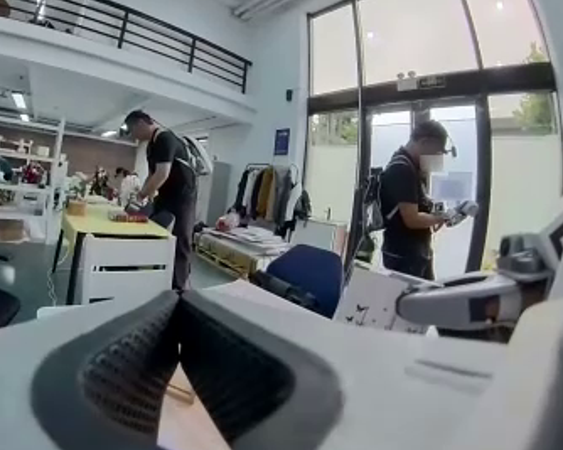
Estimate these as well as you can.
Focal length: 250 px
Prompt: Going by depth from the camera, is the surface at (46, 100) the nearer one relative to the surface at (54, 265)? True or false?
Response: False

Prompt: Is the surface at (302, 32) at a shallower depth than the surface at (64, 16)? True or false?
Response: False

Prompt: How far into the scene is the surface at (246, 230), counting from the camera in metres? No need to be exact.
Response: 3.6 metres

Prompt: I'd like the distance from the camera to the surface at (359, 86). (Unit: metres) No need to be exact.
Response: 3.6 metres

